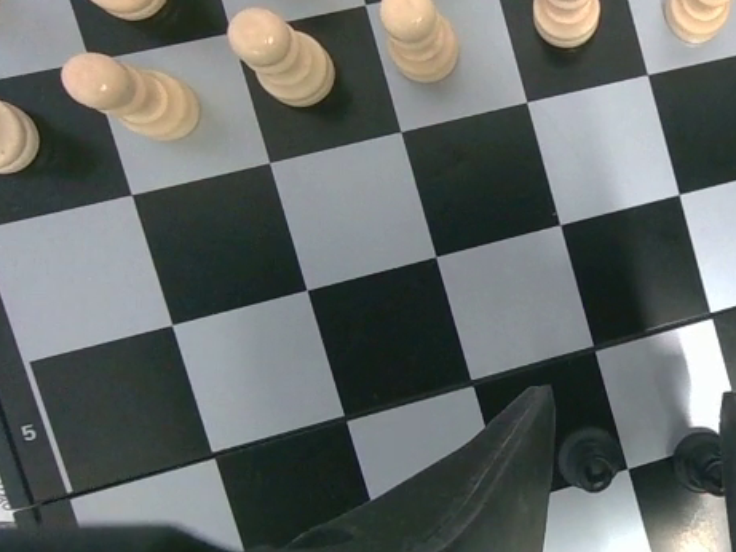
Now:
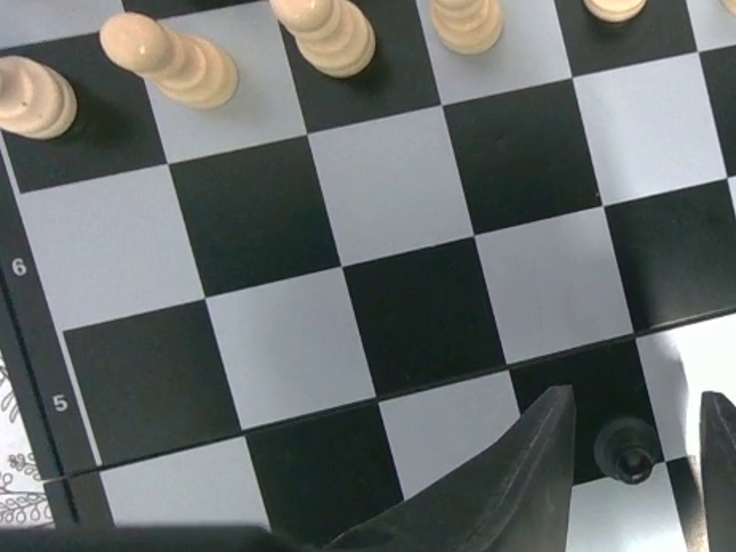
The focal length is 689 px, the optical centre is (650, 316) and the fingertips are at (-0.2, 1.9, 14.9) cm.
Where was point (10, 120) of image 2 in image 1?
out of view
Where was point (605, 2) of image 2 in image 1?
[557, 30]
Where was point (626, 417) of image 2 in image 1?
[589, 428]
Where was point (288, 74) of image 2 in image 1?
[249, 105]
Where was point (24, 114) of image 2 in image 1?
out of view
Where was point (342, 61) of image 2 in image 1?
[302, 92]
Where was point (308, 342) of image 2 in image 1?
[276, 365]
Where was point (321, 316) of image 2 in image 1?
[288, 339]
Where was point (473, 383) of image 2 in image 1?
[439, 400]
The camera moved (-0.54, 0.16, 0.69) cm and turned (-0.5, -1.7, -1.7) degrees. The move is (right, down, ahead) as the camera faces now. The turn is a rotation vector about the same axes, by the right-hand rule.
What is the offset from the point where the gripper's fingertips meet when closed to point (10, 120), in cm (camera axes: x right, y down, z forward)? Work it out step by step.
Match in image 1: out of view, so can't triangulate
Depth: about 14.3 cm
Right of the camera: about -13.5 cm
Down from the camera: about -4.1 cm
From the fingertips = (right, down, depth) - fingertips = (-13.5, -4.1, 14.3) - (-0.2, 1.9, 14.9) = (-13.3, -6.0, -0.6) cm
Between the fingers? no
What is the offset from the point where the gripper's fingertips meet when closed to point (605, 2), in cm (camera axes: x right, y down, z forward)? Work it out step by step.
Match in image 1: (557, 30)
Lens distortion: small
With the camera's turn undone = (557, 30) rotated by (0.5, 1.7, 1.7) degrees = (586, 22)
Disparity in y = 22 - 2 = 20 px
Pixels from centre = 22 - 316 = -294 px
Depth = (focal length * move down - pixels from centre * move ahead) / disparity = (689 * 0.16 - (-294) * 0.69) / 20 = (110.24 - (-202.86)) / 20 = 313.1 / 20 = 15.7 cm
Right of the camera = (x - centre x) * depth / focal length = (605 - 650) * 15.7 / 689 = -1.0 cm
Down from the camera = (y - centre y) * depth / focal length = (2 - 316) * 15.7 / 689 = -7.2 cm
From the fingertips = (right, down, depth) - fingertips = (-1.0, -7.2, 15.7) - (-0.2, 1.9, 14.9) = (-0.8, -9.1, 0.8) cm
Between the fingers? no
